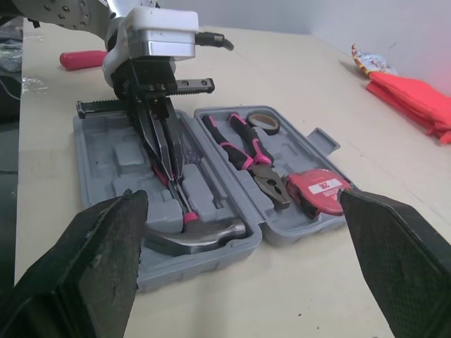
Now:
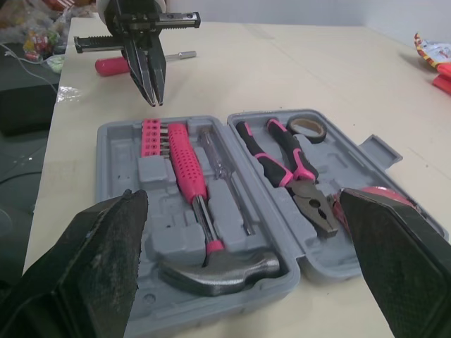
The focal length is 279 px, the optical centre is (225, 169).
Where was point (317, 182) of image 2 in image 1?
[273, 166]
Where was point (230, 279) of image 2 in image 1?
[206, 241]
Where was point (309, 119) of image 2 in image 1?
[264, 114]
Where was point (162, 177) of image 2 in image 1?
[138, 162]
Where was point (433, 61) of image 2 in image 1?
[366, 69]
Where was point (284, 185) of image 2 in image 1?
[246, 168]
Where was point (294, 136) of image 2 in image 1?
[253, 129]
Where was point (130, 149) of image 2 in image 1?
[105, 138]
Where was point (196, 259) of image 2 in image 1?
[175, 227]
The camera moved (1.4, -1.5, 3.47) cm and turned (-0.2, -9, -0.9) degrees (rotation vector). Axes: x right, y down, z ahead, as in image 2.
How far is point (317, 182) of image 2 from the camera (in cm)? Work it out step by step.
Match in image 1: (273, 166)
Lens distortion: small
Without the rotation = (273, 166) rotated by (0.2, 9, 0.9) degrees = (320, 166)
Shift in y = 166 − 182 = -16 px
Pixels from centre = 166 − 169 = -3 px
Depth = (focal length × move down − pixels from centre × move ahead) ÷ shift = (279 × (-1.5) − (-3) × 3.47) ÷ (-16) = (-418.5 − (-10.41)) ÷ (-16) = -408.09 ÷ (-16) = 25.5 cm
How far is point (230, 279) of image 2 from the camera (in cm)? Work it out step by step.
Match in image 1: (206, 241)
Lens distortion: small
Without the rotation = (206, 241) rotated by (0.2, 9, 0.9) degrees = (249, 240)
Shift in y = 240 − 279 = -39 px
Pixels from centre = 240 − 169 = 71 px
Depth = (focal length × move down − pixels from centre × move ahead) ÷ shift = (279 × (-1.5) − 71 × 3.47) ÷ (-39) = (-418.5 − 246.37) ÷ (-39) = -664.87 ÷ (-39) = 17.0 cm
